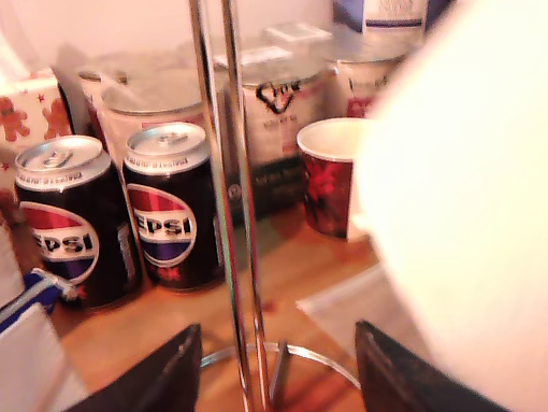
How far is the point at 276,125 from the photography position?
0.425 meters

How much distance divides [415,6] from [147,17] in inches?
11.73

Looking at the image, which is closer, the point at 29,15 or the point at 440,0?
the point at 29,15

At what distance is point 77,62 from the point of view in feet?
1.715

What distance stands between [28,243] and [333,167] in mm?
269

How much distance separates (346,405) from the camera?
274mm

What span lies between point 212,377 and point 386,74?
313 millimetres

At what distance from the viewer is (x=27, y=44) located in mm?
491

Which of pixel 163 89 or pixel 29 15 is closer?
pixel 163 89

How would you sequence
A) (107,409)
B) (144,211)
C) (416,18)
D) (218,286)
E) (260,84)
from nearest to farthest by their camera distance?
1. (107,409)
2. (144,211)
3. (218,286)
4. (260,84)
5. (416,18)

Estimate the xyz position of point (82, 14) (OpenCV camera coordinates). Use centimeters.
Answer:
(-19.6, -19.5, 50.6)

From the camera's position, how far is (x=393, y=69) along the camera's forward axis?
1.509 feet

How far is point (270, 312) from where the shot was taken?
1.125 feet

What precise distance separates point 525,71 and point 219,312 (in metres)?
0.256

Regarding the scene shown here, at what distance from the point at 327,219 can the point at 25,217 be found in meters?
0.229

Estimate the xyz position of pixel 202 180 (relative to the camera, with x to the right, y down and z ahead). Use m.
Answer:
(-0.048, -0.017, 0.326)

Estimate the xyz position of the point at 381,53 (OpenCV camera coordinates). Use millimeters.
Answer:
(102, -143, 471)

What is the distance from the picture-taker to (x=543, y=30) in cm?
14.5

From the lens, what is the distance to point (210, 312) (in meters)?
0.346

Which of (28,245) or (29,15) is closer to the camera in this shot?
(28,245)

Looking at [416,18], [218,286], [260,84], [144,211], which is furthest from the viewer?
[416,18]

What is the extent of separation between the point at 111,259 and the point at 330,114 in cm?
24.8

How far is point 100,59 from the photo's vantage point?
48.6cm
